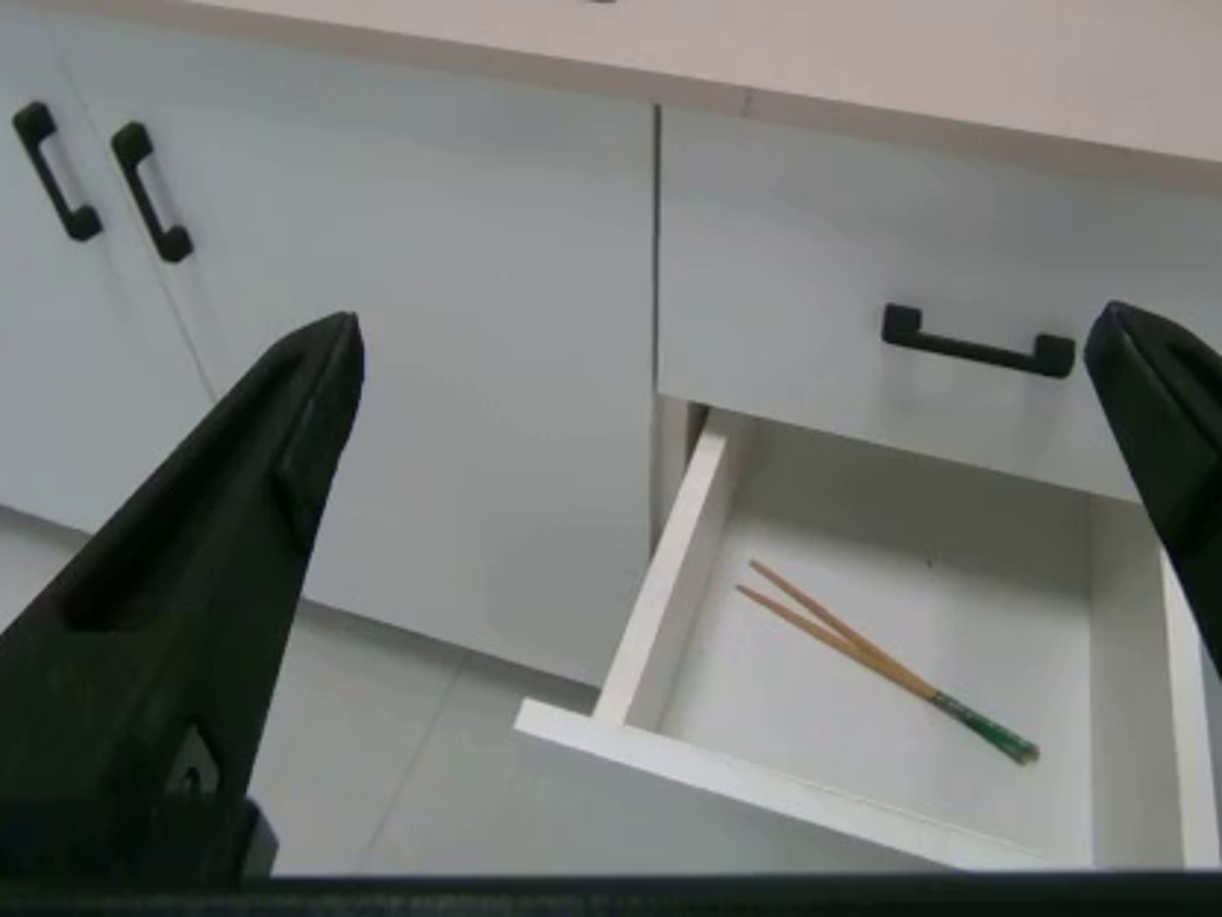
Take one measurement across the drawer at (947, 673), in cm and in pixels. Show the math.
Actual size ≈ 32.4 cm
Endpoints: (639, 603), (1205, 733)
Apparent size = √((1205 − 639)² + (733 − 603)²) = 581 px
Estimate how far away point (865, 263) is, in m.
0.525
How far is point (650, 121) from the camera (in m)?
0.499
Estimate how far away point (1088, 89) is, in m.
0.465
